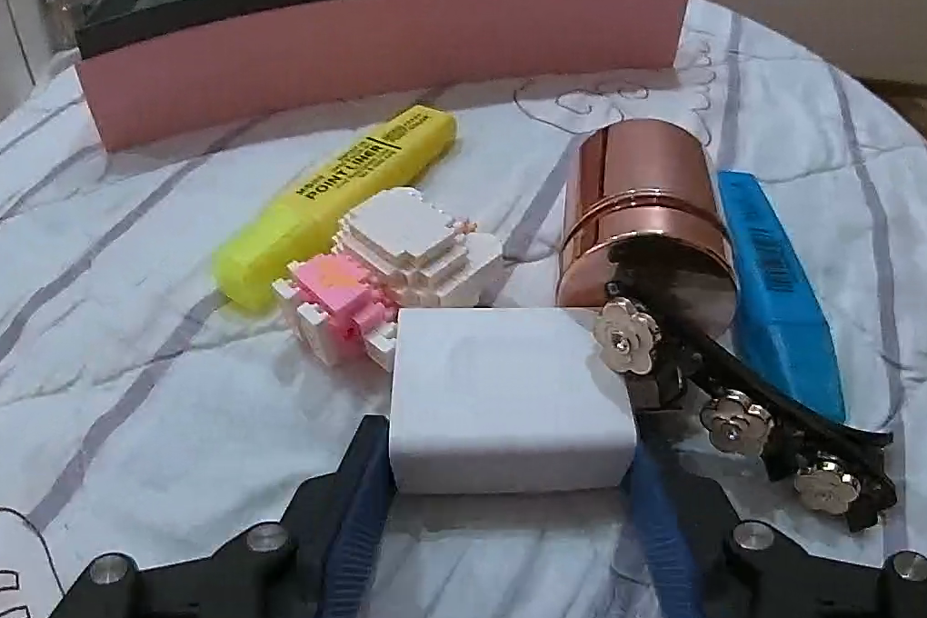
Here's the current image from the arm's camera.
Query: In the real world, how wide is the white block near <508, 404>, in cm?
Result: ~4.8 centimetres.
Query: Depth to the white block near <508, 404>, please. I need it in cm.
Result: ~10.8 centimetres.
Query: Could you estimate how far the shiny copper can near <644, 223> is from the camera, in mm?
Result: ~120 millimetres.
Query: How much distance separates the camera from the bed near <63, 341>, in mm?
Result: ~128 millimetres.
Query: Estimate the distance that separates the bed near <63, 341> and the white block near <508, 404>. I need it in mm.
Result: ~133 millimetres.
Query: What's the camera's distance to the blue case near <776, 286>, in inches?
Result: ~5.7 inches.
